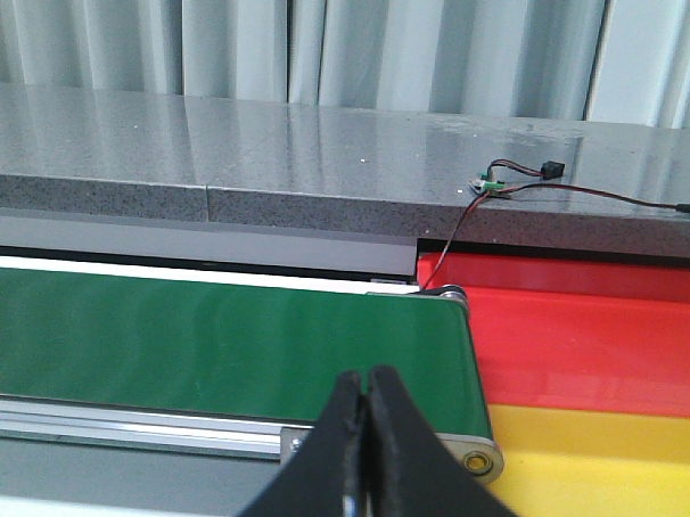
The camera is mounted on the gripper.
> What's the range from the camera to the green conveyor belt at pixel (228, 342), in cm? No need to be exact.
Approximately 36 cm.
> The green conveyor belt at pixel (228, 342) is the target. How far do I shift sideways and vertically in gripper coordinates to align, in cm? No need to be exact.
9 cm left, then 11 cm down.
